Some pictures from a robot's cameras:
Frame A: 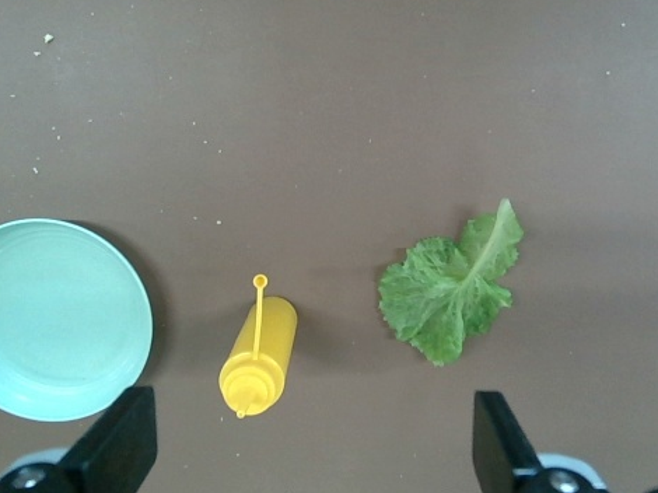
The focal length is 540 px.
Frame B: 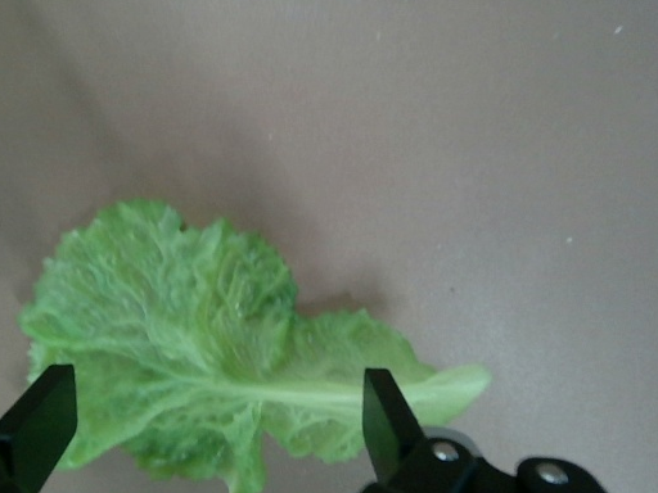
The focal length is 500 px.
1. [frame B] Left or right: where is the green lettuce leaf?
left
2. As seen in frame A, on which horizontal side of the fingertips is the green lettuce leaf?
right
